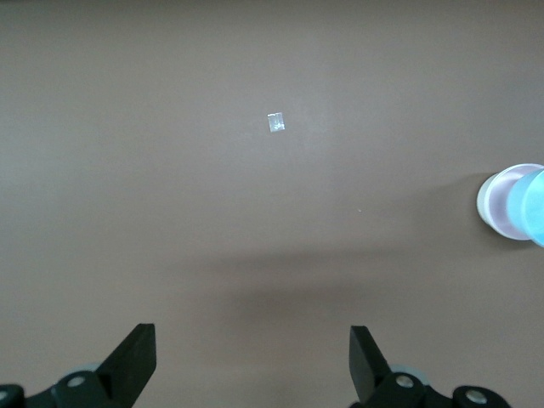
Based on this photo, what's the distance between the pink bowl at (501, 204) and the surface at (106, 91)?
Answer:
Somewhere around 67.4 centimetres.
Measure the straight-line distance from the surface at (442, 156) to the surface at (184, 263).
Answer:
Close to 48.6 centimetres.
From where this photo was taken, how far away is the pink bowl at (501, 204)?
Answer:
I'd estimate 49.8 centimetres.
